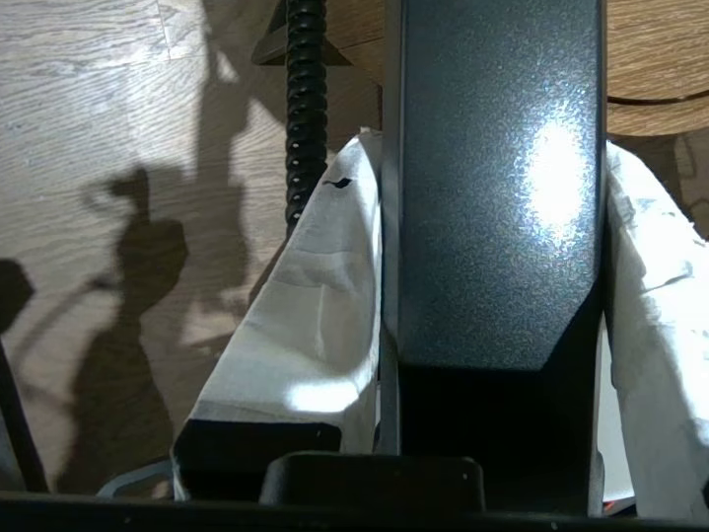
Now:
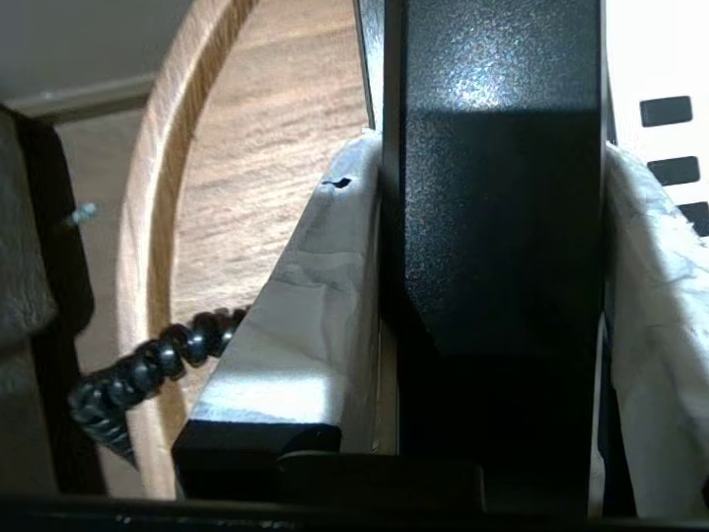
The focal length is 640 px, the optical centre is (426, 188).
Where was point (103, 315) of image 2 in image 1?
out of view
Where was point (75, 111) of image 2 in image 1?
out of view
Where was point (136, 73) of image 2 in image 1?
out of view
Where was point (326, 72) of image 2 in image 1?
out of view
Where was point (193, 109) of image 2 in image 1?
out of view
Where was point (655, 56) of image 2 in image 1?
out of view
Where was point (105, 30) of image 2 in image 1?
out of view
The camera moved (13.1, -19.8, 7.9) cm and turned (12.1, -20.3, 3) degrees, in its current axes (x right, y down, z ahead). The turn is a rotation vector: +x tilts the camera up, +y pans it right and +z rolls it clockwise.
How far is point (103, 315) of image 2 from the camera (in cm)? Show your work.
In image 1: out of view, so can't triangulate
Depth by eye ≈ 78.8 cm
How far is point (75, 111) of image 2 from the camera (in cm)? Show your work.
In image 1: out of view, so can't triangulate
Depth by eye ≈ 78.2 cm
